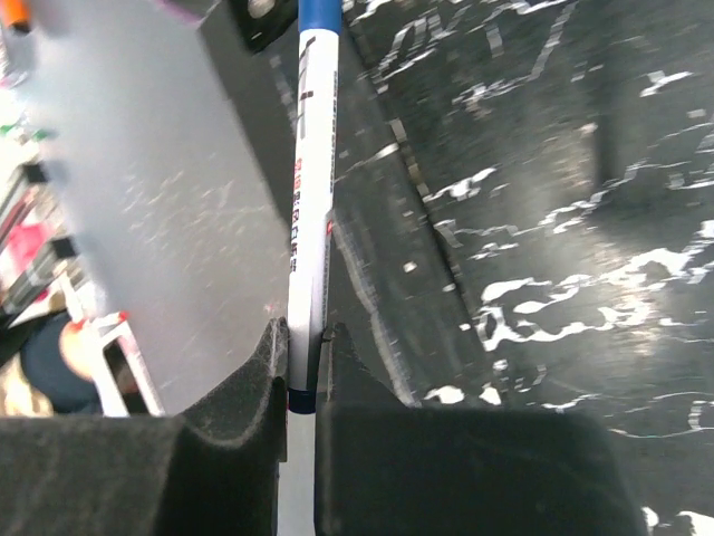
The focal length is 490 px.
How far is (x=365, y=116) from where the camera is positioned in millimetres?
318

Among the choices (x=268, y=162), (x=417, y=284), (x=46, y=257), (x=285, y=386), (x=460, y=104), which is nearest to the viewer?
(x=285, y=386)

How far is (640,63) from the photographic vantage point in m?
0.22

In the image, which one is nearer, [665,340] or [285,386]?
[285,386]

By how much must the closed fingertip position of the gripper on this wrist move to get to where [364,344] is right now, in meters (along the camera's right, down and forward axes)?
(0.019, 0.038, 0.212)

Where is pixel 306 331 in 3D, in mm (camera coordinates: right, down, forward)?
(-13, 16, 124)

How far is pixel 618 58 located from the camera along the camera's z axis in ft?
0.75

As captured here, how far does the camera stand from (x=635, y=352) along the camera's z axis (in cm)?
25.3

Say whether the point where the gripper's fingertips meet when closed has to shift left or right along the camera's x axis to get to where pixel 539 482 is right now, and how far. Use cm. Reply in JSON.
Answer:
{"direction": "right", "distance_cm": 2.6}

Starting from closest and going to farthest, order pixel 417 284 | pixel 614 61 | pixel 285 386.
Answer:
pixel 285 386
pixel 614 61
pixel 417 284

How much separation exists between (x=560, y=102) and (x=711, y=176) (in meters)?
0.07

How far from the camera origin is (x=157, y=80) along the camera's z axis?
1.435 feet

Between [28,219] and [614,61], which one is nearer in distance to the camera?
[614,61]

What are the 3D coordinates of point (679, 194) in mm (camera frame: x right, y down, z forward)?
(148, -33, 227)

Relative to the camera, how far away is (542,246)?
0.27m

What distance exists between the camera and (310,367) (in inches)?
4.52

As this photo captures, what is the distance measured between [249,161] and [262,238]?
6.3cm

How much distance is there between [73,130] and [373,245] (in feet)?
1.44

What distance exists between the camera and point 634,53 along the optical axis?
22.5 cm

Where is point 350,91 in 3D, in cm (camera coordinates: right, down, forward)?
(-0.5, -11.7, 32.0)

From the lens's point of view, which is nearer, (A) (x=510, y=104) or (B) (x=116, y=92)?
(A) (x=510, y=104)

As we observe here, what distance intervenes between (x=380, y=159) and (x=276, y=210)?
10.6 cm

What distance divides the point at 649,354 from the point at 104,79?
0.54m

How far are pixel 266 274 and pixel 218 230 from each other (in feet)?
0.22

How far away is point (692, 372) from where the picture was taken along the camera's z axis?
240mm

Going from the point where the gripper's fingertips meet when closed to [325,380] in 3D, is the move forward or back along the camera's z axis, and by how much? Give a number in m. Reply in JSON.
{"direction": "back", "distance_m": 0.055}

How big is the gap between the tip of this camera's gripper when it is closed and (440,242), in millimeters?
176
